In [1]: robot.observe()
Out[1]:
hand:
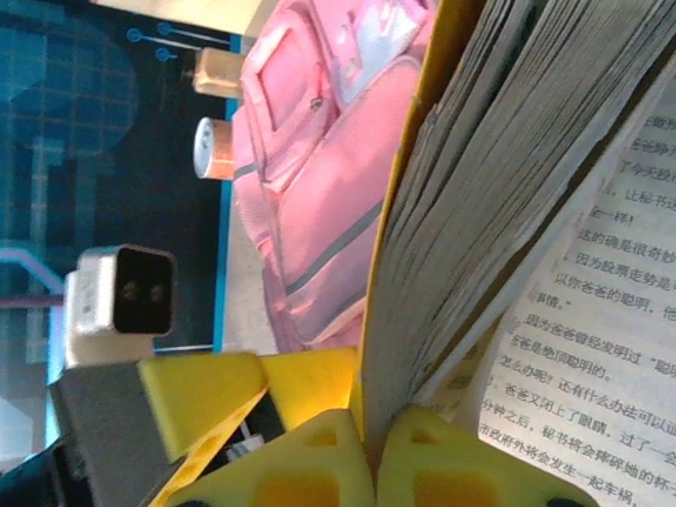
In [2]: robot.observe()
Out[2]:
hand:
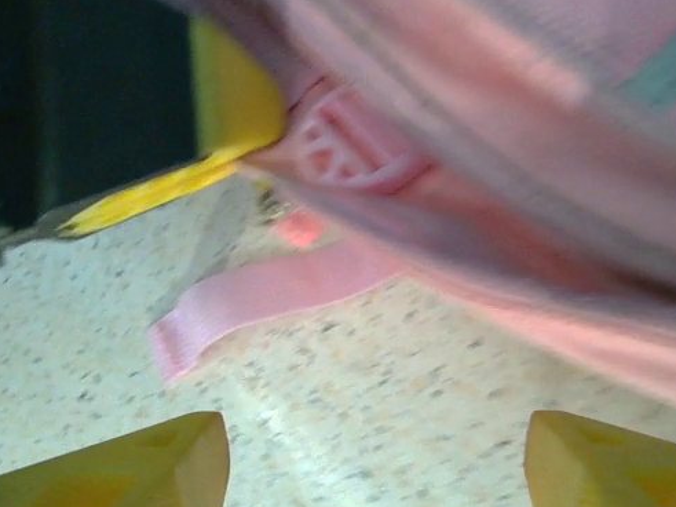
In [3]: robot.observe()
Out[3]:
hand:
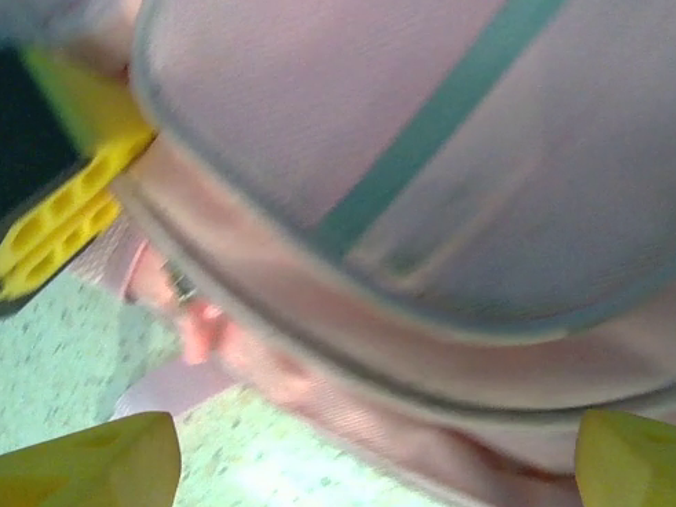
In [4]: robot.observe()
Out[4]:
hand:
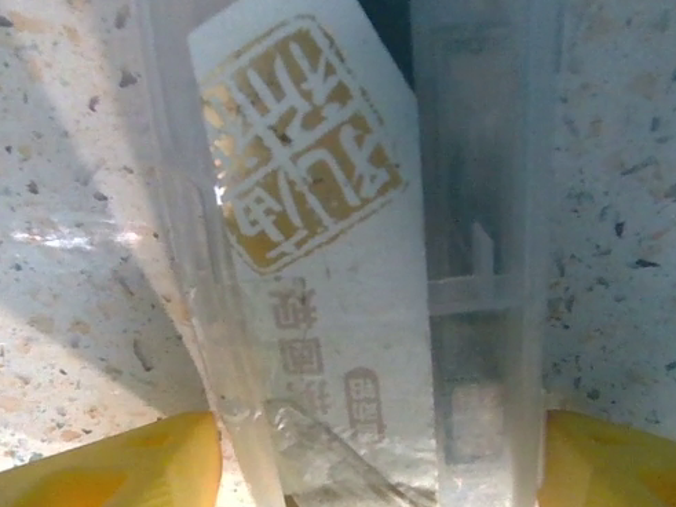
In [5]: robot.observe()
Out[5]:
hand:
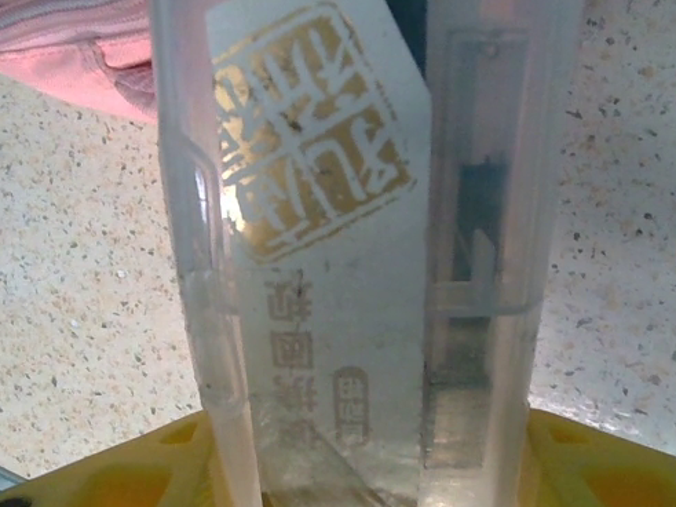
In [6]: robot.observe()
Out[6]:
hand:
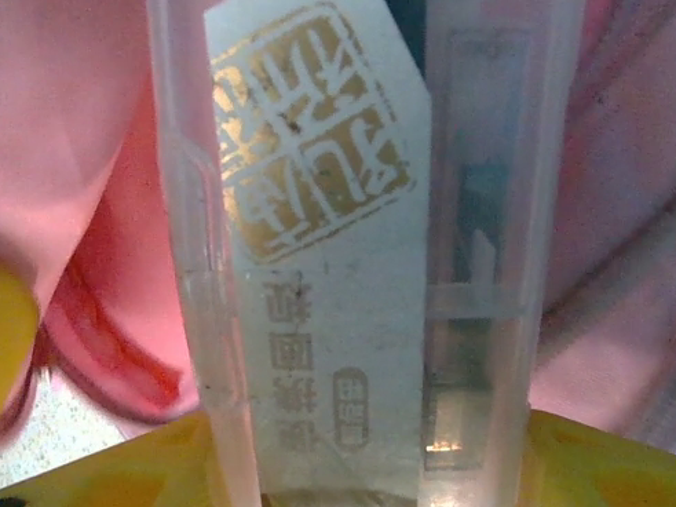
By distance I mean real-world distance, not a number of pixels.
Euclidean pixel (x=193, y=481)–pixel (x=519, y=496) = 4.9cm.
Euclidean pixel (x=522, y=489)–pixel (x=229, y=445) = 4.4cm.
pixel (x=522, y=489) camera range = 8.1cm.
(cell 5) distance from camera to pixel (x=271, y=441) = 8.1cm.
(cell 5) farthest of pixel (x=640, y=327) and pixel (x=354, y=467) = Pixel (x=640, y=327).
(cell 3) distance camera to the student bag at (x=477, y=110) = 12.4cm.
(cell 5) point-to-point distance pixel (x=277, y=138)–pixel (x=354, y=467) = 5.0cm.
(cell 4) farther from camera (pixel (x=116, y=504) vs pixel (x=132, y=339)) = Pixel (x=132, y=339).
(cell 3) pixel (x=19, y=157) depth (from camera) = 12.8cm.
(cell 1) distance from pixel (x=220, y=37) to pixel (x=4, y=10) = 27.2cm.
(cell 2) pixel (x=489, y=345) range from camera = 17.7cm.
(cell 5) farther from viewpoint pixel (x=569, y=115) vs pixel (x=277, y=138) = Pixel (x=569, y=115).
